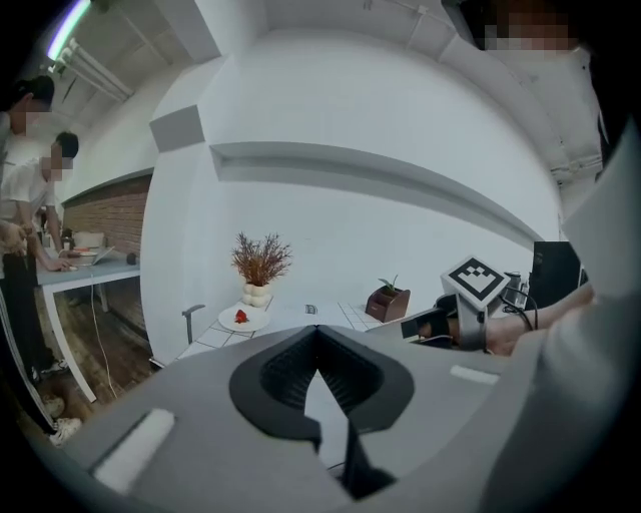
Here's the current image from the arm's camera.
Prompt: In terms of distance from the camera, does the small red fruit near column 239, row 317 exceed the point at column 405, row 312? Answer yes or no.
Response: No

